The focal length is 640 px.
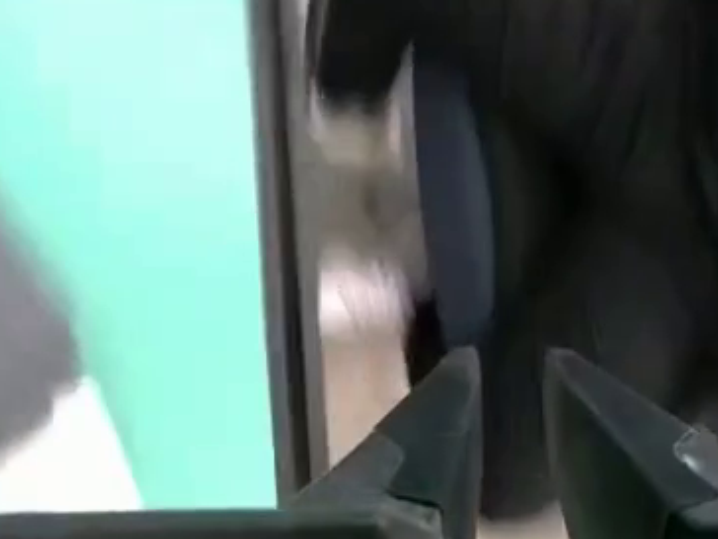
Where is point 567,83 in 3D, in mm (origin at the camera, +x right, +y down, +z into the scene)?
(160, -143, 473)

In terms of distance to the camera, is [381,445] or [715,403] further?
[715,403]

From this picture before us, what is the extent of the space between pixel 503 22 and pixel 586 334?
244 mm

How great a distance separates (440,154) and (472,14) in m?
0.109

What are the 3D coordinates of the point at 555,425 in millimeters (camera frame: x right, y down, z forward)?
(29, 23, 92)

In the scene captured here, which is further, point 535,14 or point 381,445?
point 535,14

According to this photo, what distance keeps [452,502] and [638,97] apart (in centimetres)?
48.0

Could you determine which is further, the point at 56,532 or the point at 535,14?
the point at 535,14

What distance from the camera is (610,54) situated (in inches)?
17.97

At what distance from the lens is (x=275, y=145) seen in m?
0.180

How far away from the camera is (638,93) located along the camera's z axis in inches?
18.31

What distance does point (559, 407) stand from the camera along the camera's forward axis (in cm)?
8.9

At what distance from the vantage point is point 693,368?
495mm

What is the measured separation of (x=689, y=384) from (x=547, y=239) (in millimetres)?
170

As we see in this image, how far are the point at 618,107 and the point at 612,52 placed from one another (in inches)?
1.65

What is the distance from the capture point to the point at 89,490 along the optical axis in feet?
0.535

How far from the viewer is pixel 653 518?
0.191 ft

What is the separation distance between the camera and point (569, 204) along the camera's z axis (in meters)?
0.558

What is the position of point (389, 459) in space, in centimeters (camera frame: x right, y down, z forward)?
(0.3, 2.0, 6.8)

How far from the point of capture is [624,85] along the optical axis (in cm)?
46.4

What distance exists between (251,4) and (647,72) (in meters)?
0.387

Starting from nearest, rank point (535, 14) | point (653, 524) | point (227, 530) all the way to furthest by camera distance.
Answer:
point (227, 530) → point (653, 524) → point (535, 14)

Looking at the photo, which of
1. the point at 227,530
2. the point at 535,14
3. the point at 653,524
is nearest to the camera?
the point at 227,530
